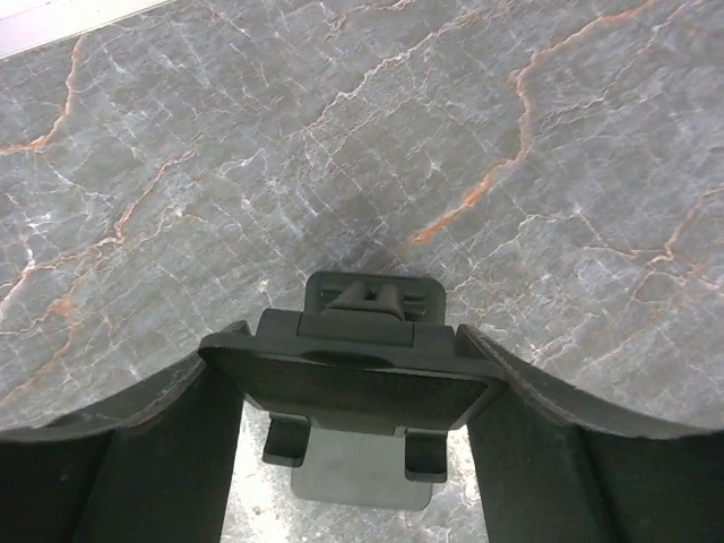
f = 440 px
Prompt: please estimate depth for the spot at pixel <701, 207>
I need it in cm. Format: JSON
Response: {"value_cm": 23.3}

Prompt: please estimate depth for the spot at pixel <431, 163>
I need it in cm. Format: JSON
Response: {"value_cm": 23.3}

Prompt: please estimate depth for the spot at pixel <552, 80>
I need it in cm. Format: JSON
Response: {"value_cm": 23.5}

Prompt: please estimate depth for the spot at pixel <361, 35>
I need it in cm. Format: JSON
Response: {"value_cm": 23.5}

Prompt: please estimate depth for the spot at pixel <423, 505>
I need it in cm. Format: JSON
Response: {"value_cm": 21.3}

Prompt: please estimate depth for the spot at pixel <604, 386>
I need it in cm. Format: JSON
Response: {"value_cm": 22.9}

